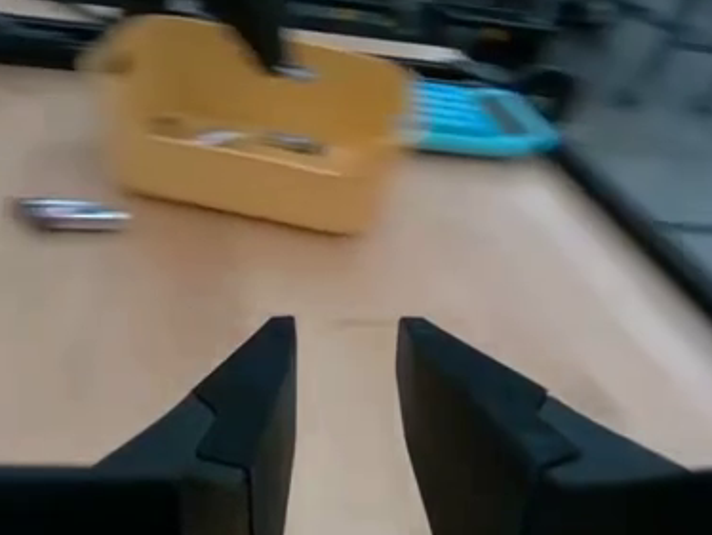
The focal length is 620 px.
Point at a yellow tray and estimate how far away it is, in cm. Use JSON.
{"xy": [318, 139], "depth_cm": 49.7}
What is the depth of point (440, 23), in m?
2.315
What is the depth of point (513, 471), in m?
0.063
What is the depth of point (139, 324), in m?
0.313
